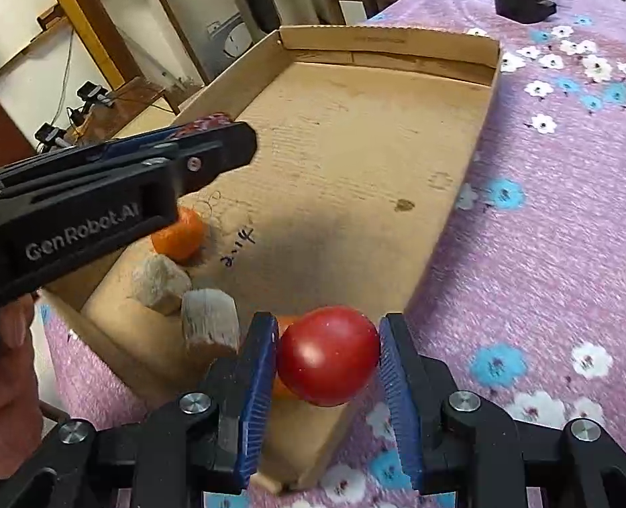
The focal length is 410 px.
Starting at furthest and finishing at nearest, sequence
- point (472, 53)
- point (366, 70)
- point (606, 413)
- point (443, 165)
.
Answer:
point (366, 70)
point (472, 53)
point (443, 165)
point (606, 413)

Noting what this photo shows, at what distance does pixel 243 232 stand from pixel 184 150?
108mm

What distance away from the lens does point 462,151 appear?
0.24 m

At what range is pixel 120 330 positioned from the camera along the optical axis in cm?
23.3

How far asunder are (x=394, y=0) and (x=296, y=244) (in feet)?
4.30

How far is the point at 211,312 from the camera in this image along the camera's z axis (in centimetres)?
19.2

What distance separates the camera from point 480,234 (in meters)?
0.21

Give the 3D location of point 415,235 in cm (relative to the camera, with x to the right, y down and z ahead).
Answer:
(5.5, -0.9, 21.6)

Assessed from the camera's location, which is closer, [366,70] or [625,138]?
[625,138]

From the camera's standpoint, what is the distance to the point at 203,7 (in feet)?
5.74

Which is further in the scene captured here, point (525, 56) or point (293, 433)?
point (525, 56)

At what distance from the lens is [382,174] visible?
0.25 metres

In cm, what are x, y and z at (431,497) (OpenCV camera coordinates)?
(4.7, 10.0, 14.1)

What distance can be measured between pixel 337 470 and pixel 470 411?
0.355ft

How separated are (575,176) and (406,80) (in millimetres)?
154

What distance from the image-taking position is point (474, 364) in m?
0.17

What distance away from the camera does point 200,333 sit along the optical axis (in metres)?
0.19

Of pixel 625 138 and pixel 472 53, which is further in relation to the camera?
pixel 472 53

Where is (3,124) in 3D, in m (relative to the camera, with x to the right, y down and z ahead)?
(-1.445, -0.560, 1.448)

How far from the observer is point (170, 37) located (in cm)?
174.7

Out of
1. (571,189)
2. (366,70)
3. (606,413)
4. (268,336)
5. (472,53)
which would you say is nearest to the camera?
(268,336)

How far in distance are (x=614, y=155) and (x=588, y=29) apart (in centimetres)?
18.2

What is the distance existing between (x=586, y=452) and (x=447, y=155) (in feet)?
0.70
